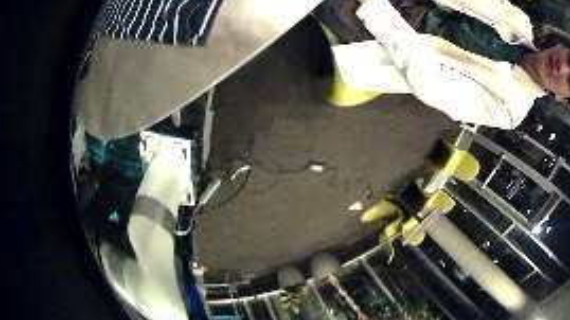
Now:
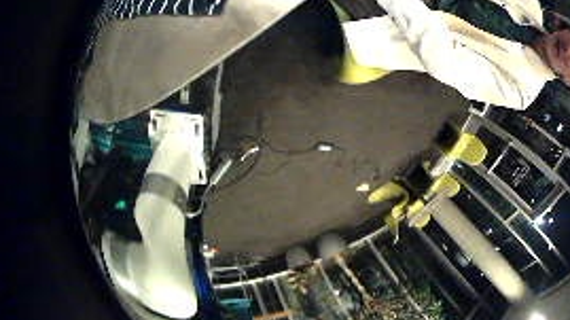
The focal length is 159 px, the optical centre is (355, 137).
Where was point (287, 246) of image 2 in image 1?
[278, 266]
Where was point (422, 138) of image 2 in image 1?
[415, 156]
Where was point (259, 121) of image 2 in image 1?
[250, 140]
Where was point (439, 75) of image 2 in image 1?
[426, 98]
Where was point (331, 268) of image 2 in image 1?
[324, 287]
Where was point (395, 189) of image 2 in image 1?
[388, 208]
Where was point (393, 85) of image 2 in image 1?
[383, 106]
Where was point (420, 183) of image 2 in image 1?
[414, 200]
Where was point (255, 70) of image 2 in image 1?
[247, 90]
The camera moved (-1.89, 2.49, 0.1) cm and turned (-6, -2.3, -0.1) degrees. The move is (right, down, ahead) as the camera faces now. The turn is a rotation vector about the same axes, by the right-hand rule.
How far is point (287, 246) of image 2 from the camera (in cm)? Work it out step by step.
In image 1: (278, 266)
Lens distortion: too large to triangulate
Estimated depth ~ 216.9 cm
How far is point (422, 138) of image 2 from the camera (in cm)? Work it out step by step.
In image 1: (415, 156)
Lens distortion: small
Without the rotation = (415, 156) rotated by (6, 2.3, 0.1) degrees = (422, 140)
Disparity in y = 140 - 138 = 2 px, too small to triangulate
Estimated depth ~ 229.2 cm
